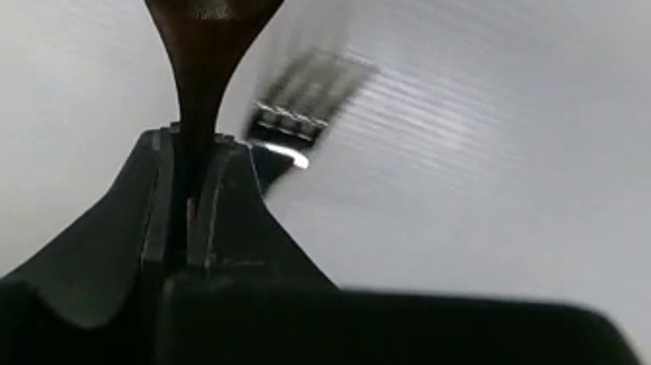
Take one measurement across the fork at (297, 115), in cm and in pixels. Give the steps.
Actual size ~ 2.6 cm
Edge pixels: (262, 91), (324, 134)
Size in the image = sqrt((324 - 262)**2 + (134 - 91)**2) = 75 px
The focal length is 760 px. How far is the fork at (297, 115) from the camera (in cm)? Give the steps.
Distance from the camera = focal length * actual size / size in the image = 760 * 2.6 / 75 = 26.3 cm
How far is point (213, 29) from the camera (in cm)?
12.3
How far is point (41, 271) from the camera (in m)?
0.082
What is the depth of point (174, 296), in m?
0.034
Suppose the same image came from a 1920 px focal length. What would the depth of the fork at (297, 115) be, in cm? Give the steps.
Distance from the camera = focal length * actual size / size in the image = 1920 * 2.6 / 75 = 66.6 cm
